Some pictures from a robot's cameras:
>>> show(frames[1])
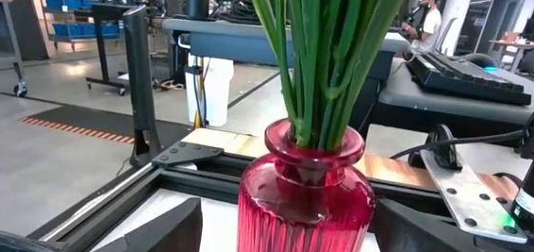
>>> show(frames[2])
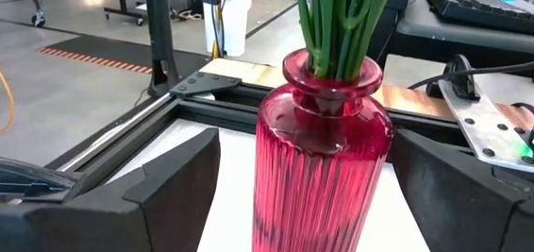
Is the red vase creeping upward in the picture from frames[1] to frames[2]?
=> Yes.
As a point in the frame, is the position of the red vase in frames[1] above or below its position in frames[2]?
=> Below.
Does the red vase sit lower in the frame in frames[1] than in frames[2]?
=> Yes.
